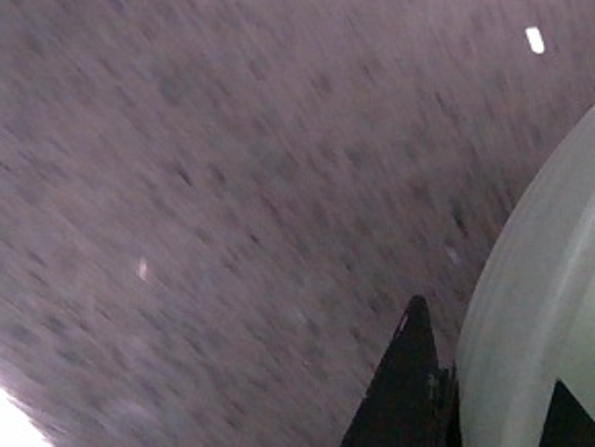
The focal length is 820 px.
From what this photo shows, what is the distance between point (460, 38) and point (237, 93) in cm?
4.9

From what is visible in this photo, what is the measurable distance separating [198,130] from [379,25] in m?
0.043

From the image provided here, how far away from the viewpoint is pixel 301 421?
154 millimetres

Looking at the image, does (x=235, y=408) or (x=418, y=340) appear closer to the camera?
(x=418, y=340)

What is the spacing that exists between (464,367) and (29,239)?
91 millimetres

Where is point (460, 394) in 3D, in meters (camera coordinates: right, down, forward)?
(0.017, 0.018, 0.086)

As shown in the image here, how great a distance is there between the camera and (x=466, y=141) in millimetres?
166

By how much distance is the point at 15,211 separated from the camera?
151mm

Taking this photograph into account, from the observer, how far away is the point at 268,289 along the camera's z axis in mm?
156

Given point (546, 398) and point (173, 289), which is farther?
point (173, 289)

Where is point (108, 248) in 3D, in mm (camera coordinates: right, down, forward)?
(-34, 4, 153)

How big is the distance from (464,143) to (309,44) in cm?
3.7

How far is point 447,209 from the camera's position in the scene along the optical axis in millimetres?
163

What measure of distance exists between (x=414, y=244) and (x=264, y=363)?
0.120ft

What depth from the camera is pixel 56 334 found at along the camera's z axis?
0.491 feet

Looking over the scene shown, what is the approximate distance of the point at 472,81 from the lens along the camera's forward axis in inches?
6.59

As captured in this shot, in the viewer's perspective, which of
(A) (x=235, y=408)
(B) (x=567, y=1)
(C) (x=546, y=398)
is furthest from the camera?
(B) (x=567, y=1)

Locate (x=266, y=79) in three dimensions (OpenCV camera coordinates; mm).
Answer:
(-6, -28, 161)

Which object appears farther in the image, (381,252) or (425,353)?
(381,252)

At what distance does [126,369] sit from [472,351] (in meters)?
0.080

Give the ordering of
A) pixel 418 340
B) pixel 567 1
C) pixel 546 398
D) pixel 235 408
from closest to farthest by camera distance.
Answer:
pixel 546 398
pixel 418 340
pixel 235 408
pixel 567 1

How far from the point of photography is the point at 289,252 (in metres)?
0.157

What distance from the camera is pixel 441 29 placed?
6.60 inches
